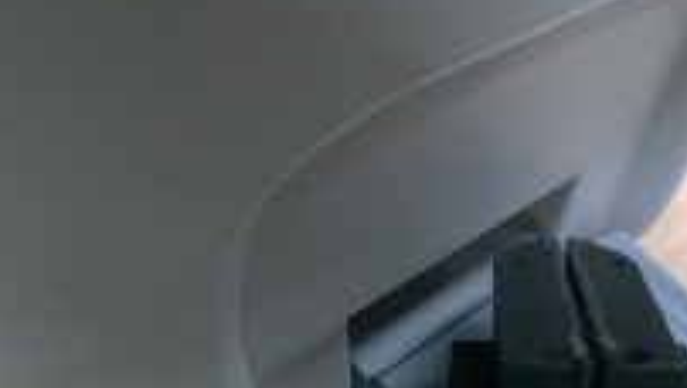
- the spot at (x=647, y=233) further from lens than the spot at (x=202, y=348)
Answer yes or no.
- Yes.
- Which object lies further away from the lens, the spot at (x=613, y=185) or the spot at (x=52, y=222)? Reply in plain English.
- The spot at (x=613, y=185) sits farther back.
- Depth to the spot at (x=664, y=287), please. Use centimeters. Reply in plain English.
- Estimated at 10.4 centimeters.
- Please tell me the depth of the spot at (x=270, y=314) as seen from the camera. Use centimeters. Reply in plain English.
- The camera is 7.0 centimeters from the spot at (x=270, y=314).
- Say the depth of the spot at (x=15, y=325). Use centimeters. Reply in plain English.
- I'd estimate 5.3 centimeters.
- Estimate, in the real 3D scene, the distance from the spot at (x=613, y=185) to the spot at (x=202, y=348). Use centimeters. Reply in plain English.
- About 6.3 centimeters.
